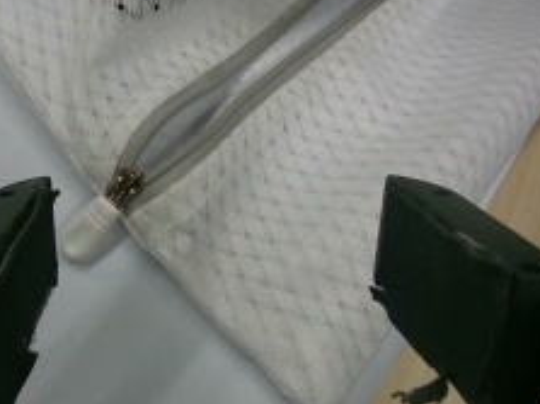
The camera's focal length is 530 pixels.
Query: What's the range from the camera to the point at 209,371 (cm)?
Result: 14.0cm
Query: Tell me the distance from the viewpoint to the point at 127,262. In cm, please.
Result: 14.5cm
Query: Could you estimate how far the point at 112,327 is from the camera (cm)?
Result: 13.7cm
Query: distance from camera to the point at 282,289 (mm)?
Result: 145mm
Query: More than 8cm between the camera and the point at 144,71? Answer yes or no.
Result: yes
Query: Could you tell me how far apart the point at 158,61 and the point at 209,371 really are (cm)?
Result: 9.5cm
